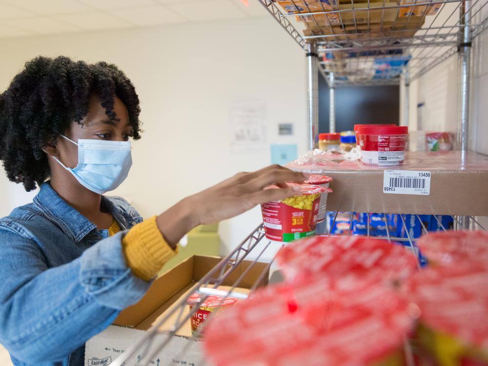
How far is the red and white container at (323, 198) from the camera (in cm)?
83.4
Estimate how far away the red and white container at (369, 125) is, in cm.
117.5
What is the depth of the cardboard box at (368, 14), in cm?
122.4
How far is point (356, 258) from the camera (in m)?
0.549
